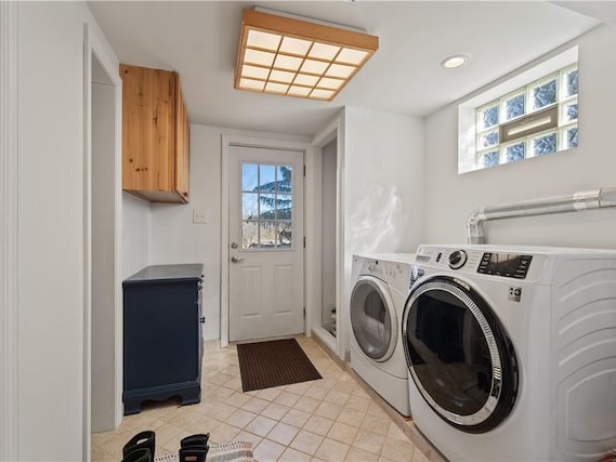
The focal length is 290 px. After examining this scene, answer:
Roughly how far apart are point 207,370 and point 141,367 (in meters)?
0.64

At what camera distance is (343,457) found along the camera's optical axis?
1416mm

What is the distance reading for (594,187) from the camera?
143 cm

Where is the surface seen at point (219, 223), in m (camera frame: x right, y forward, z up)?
(-0.86, 2.80, 0.07)

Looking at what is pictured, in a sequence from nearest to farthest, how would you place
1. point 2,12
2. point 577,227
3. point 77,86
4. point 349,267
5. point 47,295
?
point 2,12, point 47,295, point 77,86, point 577,227, point 349,267

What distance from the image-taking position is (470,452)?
119 cm

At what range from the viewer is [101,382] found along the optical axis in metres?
1.59

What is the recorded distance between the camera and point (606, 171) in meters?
1.39

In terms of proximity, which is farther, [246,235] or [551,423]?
[246,235]

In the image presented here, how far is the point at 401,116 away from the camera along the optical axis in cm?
248

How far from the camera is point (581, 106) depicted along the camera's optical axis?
4.87 feet

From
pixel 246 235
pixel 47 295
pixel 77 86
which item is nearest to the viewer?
pixel 47 295

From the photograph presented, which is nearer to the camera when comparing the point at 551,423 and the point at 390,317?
the point at 551,423

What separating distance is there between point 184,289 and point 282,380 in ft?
3.31

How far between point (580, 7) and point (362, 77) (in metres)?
1.04

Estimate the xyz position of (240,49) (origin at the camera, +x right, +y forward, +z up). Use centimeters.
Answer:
(-33, 142, 90)

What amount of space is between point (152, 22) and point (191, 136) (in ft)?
4.65

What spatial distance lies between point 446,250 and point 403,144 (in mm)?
1419

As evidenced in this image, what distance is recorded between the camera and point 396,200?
2.46 m

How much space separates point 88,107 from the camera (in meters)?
1.26

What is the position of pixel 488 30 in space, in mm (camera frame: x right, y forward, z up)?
(889, 1413, 984)

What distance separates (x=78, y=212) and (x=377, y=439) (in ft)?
5.95

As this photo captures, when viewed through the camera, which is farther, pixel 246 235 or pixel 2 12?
pixel 246 235
